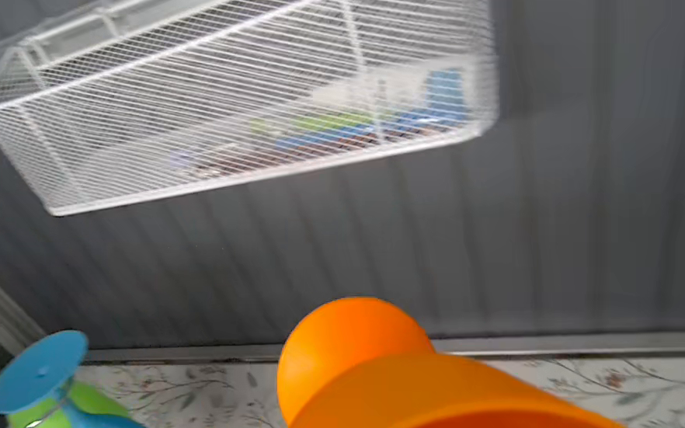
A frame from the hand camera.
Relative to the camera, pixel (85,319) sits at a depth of 81.7 cm.
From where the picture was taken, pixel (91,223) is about 65.8 cm away.
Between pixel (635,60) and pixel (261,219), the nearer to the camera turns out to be pixel (635,60).
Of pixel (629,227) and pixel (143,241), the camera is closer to pixel (629,227).
